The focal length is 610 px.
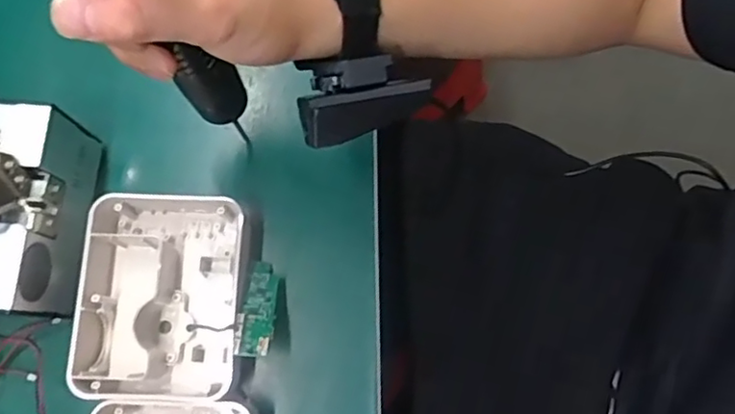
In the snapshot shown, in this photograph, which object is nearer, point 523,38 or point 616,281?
point 523,38

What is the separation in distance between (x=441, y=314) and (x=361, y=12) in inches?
11.57

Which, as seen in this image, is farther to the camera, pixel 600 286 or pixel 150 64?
pixel 600 286

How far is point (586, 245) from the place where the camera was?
0.496 m

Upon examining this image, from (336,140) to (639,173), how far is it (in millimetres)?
301

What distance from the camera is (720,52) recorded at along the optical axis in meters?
0.340

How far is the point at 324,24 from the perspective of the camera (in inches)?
11.75

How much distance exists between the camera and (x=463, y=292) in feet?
1.696

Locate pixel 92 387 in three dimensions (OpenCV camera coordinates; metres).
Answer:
(-0.168, 0.110, 0.371)

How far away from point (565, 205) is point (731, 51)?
0.199m

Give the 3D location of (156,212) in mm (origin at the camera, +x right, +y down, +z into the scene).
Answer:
(-147, 4, 424)

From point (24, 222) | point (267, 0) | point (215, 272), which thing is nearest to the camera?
point (267, 0)

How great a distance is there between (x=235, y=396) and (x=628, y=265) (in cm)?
31.7

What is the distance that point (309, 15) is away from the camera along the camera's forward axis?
11.47 inches

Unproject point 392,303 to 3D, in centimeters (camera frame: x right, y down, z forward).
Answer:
(2.1, 8.3, 52.1)

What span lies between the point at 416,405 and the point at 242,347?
7.73 inches

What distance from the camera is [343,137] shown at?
12.94 inches

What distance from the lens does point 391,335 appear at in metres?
0.518

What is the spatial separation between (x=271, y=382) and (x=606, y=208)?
0.301 meters

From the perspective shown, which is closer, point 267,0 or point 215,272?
point 267,0

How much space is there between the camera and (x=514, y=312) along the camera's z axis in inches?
20.04

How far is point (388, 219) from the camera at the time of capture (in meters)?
0.518

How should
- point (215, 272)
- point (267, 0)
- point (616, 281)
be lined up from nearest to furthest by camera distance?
1. point (267, 0)
2. point (215, 272)
3. point (616, 281)
